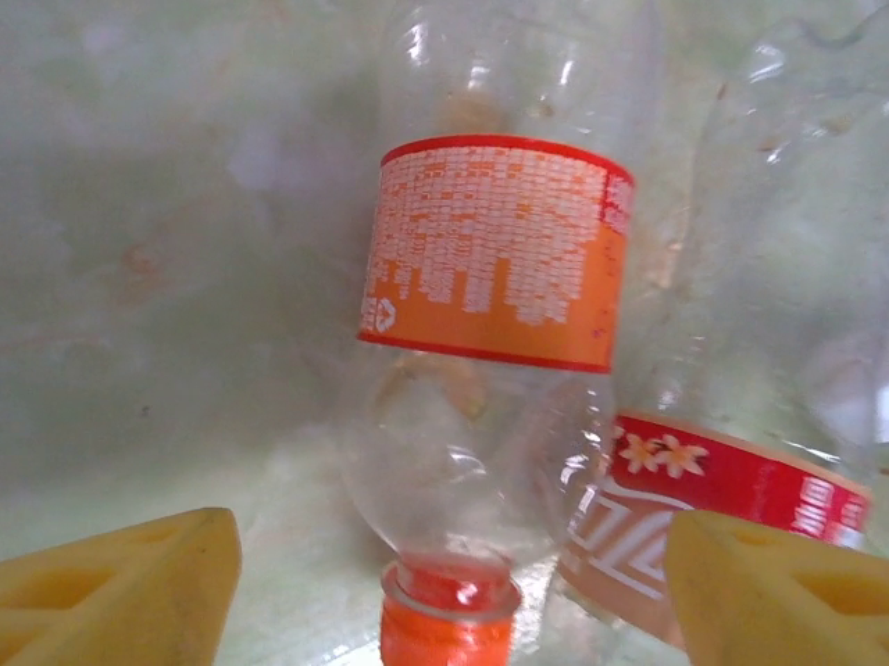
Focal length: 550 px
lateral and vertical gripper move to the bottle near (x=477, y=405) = Right: 5 millimeters and up: 12 millimeters
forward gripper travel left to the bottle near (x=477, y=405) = 12 millimeters
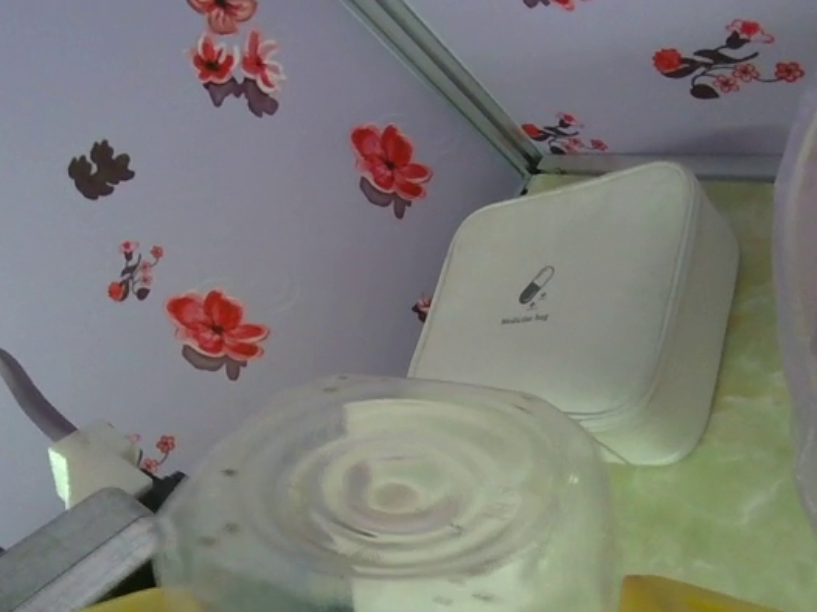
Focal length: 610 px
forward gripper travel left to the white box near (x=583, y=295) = 391 millimeters
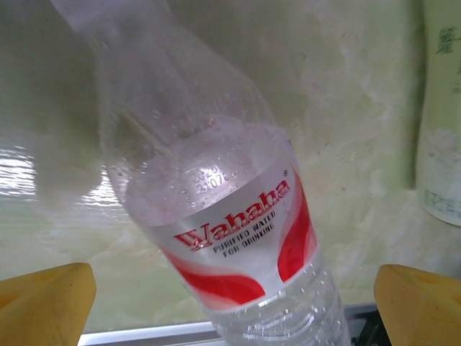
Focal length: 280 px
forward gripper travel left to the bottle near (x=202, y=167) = 8 millimeters
